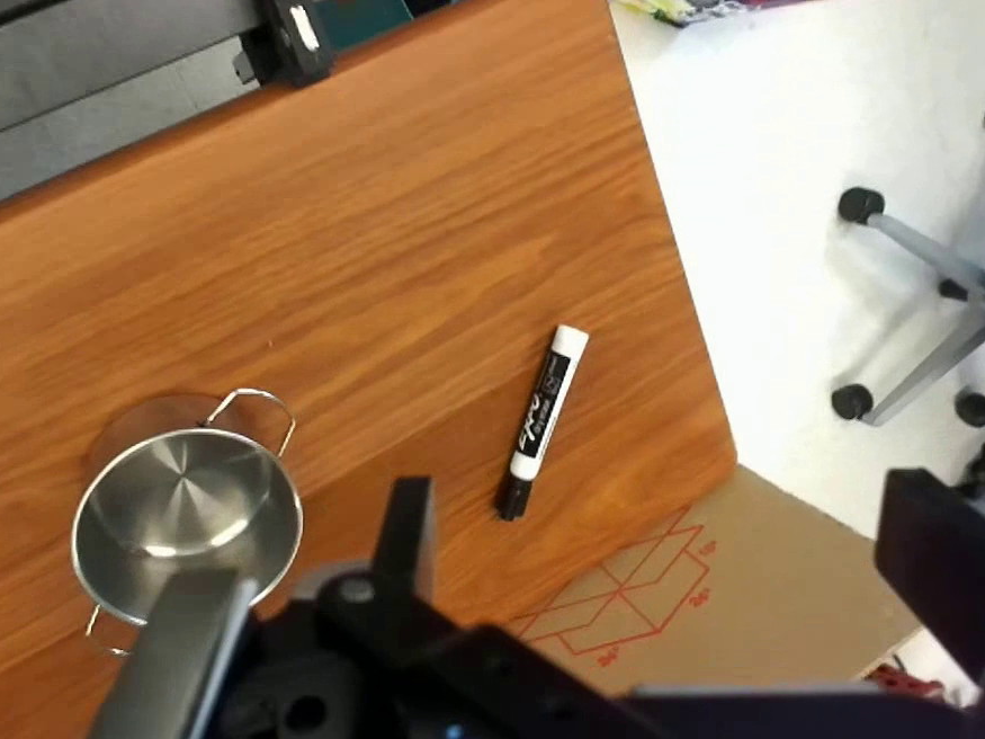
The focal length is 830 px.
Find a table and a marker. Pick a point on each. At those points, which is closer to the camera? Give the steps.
Table: at (361, 272), depth ≈ 42.8 cm
Marker: at (542, 421), depth ≈ 48.5 cm
Comparison: 42.8 < 48.5
Closer: table
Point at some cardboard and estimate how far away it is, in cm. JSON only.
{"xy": [766, 590], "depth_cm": 50.0}
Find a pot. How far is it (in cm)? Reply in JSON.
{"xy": [185, 518], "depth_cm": 42.3}
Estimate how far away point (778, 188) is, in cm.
136.9
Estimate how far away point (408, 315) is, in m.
0.45
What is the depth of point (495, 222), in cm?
45.0
